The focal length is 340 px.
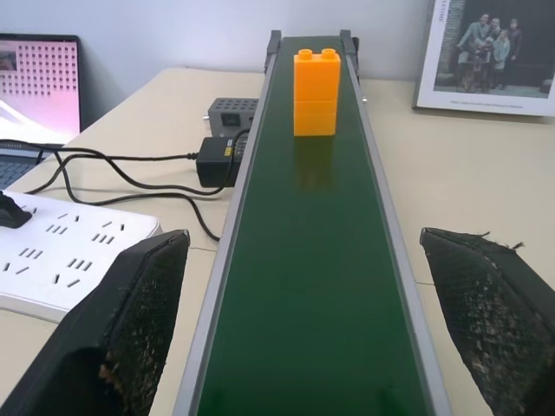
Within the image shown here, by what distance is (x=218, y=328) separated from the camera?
14.7 centimetres

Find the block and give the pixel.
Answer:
(316,91)

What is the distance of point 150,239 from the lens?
0.286ft

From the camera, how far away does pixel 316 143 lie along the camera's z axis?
0.26 meters

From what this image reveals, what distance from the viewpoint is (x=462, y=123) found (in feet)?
1.46

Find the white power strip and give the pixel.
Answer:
(61, 255)

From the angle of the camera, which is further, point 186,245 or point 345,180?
point 345,180

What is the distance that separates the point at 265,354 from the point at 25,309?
186mm

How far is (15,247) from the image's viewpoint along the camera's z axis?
252 mm

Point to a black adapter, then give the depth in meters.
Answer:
(221, 159), 0.327 meters

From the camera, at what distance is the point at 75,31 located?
2.163 feet

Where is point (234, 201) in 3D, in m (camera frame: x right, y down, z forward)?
(-0.026, -0.005, 0.214)

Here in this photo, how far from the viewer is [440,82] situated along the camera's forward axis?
1.455 ft

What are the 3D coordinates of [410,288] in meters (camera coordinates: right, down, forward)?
(0.062, 0.037, 0.159)

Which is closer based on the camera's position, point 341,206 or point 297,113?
point 341,206

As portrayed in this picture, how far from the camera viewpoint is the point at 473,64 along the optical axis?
43.1cm

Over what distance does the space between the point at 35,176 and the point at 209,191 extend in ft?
0.67

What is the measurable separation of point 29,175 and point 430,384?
1.427 feet

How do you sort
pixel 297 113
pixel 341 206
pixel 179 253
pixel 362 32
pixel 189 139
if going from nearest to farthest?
pixel 179 253 < pixel 341 206 < pixel 297 113 < pixel 189 139 < pixel 362 32
